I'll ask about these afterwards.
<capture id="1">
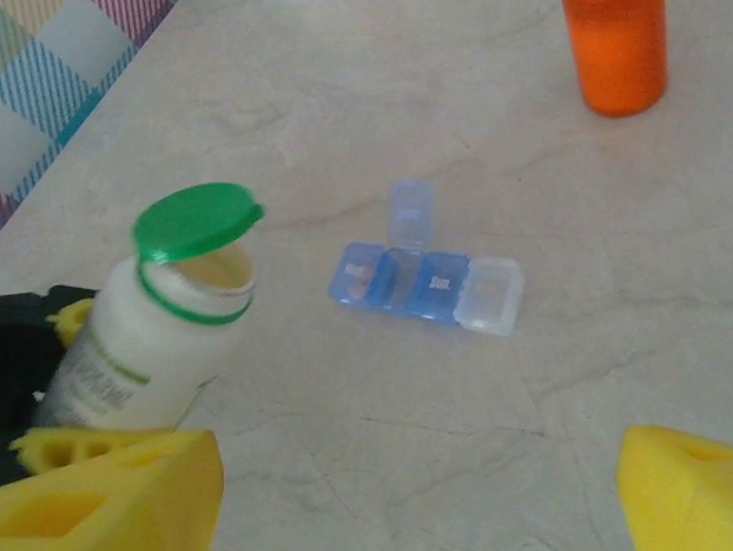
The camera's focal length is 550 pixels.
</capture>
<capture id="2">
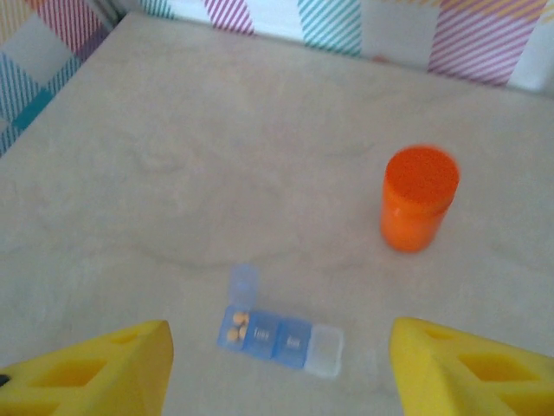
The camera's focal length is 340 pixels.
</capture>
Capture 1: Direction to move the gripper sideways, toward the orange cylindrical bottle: right.
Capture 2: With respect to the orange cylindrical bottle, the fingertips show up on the left side of the frame.
